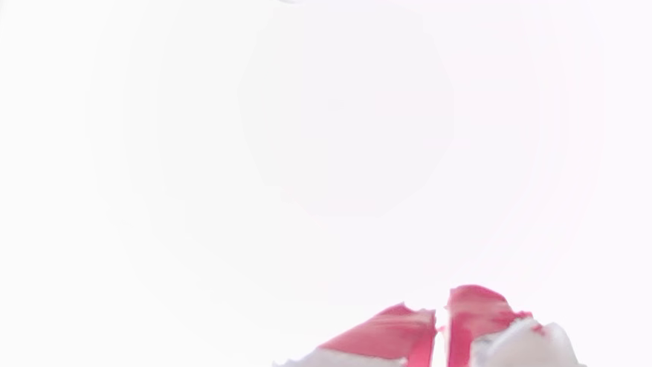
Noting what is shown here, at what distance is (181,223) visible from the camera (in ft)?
2.103

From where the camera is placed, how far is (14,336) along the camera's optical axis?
63.9 cm

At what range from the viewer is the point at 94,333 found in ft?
2.088

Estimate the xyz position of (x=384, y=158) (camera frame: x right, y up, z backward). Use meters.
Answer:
(0.040, 0.017, -0.636)

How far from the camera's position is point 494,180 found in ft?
2.068

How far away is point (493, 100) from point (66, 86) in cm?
31.0

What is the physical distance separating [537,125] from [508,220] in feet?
0.232

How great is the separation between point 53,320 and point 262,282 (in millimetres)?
159

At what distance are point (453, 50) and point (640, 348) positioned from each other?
25.2cm

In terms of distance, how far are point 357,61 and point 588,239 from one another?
20.5 centimetres

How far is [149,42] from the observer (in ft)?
2.146

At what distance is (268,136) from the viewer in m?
0.643

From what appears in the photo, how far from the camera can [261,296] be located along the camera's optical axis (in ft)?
2.076

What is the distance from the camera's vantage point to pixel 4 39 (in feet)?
2.160

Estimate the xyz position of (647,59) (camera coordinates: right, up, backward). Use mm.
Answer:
(234, 88, -632)

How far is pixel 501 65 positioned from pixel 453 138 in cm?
6.3

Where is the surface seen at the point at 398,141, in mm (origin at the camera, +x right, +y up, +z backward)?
(50, 29, -637)

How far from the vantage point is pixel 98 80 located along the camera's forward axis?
65.4 cm
